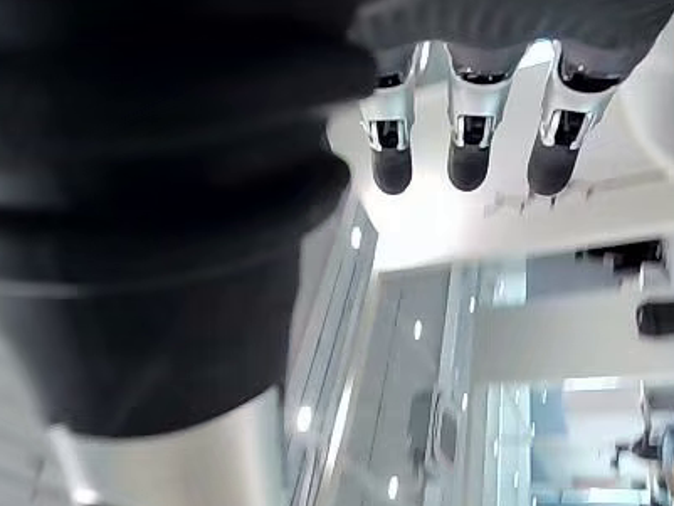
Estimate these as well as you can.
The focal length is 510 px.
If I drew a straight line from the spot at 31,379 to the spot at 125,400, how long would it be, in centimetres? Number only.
1.1

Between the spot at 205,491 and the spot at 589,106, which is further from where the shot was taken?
spot at 589,106

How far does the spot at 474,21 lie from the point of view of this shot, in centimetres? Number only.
7.7

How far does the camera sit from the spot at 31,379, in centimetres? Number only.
6.3

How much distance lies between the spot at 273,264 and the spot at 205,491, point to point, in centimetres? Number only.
3.4

